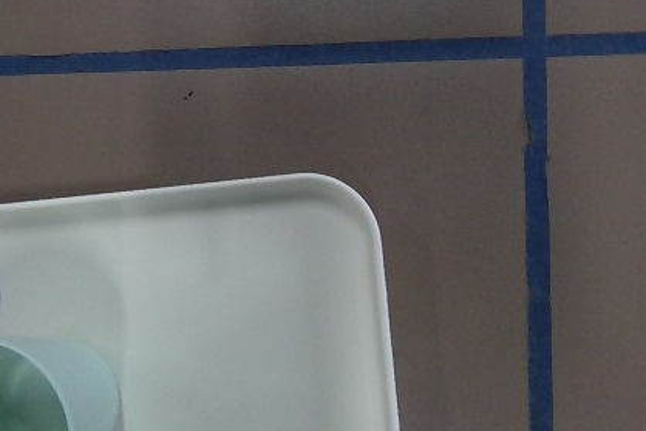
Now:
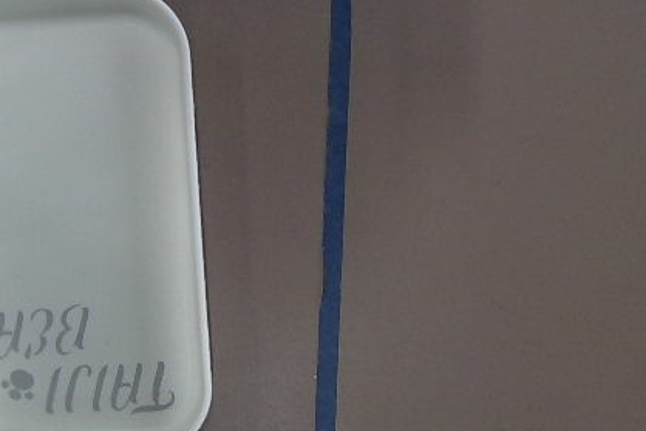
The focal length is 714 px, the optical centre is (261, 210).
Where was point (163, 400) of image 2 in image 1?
out of view
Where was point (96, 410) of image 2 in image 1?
out of view
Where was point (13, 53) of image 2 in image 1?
[196, 242]
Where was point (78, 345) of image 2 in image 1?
out of view
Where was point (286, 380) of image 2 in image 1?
out of view
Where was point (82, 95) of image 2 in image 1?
[266, 282]
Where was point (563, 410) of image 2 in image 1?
out of view
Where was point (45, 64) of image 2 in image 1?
[229, 252]
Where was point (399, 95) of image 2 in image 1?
[607, 272]
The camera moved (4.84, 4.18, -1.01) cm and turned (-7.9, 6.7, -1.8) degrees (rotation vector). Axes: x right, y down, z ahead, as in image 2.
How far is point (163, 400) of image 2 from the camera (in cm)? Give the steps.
In image 1: out of view, so can't triangulate
Estimated depth ~ 35.0 cm
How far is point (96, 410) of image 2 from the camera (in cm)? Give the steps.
In image 1: out of view, so can't triangulate
Estimated depth ~ 35.1 cm
